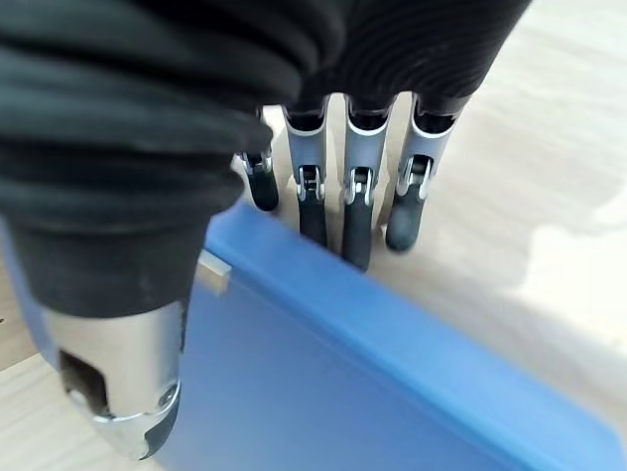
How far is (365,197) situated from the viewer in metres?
0.138

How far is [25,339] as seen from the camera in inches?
9.61

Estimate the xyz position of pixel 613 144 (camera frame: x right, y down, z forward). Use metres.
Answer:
(0.122, -0.037, 0.134)

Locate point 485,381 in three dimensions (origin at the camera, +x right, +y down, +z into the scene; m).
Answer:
(0.057, 0.048, 0.104)

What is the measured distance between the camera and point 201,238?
63mm

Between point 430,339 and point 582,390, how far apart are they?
3.93 inches

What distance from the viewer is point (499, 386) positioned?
4.09 inches

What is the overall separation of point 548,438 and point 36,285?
0.143 m

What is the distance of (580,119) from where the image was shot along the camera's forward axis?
0.135 m

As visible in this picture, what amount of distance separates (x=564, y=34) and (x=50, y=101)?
17.1cm

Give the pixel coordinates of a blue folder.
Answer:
(323, 377)

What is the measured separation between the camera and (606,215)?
0.141 meters

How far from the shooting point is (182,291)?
0.065 metres

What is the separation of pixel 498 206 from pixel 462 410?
98 millimetres

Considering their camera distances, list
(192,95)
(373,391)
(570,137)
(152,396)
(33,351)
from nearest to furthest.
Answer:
(192,95), (152,396), (373,391), (570,137), (33,351)

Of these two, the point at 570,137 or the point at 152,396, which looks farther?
the point at 570,137

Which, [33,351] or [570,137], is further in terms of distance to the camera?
[33,351]

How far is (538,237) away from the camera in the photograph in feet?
0.496
